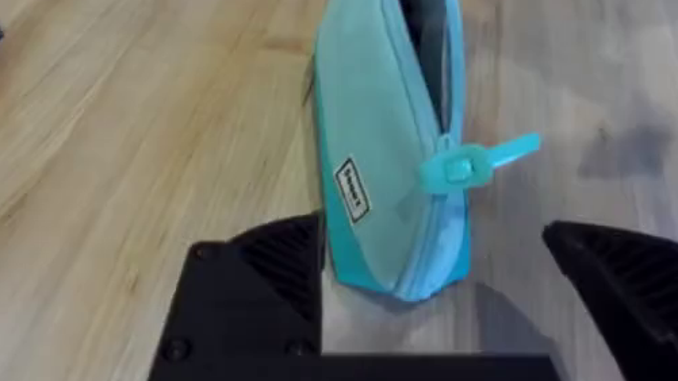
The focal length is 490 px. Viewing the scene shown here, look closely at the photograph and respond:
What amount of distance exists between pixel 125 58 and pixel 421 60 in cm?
22.5

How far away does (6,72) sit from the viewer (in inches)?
13.16

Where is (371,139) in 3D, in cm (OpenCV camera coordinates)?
(1.6, -2.5, 24.5)

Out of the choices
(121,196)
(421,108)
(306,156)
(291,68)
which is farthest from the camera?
(291,68)

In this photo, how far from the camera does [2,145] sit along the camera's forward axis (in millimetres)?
303

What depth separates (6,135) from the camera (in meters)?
0.307

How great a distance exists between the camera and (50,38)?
35.5cm

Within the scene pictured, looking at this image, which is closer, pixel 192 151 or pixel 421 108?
pixel 421 108

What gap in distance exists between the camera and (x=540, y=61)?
1.265ft

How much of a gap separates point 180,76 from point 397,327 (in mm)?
226

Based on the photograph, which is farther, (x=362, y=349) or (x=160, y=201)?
(x=160, y=201)

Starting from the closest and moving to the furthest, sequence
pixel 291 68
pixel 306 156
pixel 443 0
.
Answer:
pixel 443 0 < pixel 306 156 < pixel 291 68

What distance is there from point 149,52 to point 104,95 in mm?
49

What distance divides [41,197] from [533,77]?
34.7cm

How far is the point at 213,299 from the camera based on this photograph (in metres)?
0.128

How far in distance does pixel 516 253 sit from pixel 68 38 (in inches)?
13.54

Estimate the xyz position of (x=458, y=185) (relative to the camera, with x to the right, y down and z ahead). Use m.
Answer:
(0.048, -0.002, 0.200)

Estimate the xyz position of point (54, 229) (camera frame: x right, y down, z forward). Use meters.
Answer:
(-0.161, 0.022, 0.277)

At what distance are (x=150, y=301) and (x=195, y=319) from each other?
0.153 meters

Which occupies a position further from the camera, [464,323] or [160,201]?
[160,201]

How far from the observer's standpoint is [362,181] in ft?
0.819

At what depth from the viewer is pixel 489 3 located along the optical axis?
42.0 cm

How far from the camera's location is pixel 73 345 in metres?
0.245
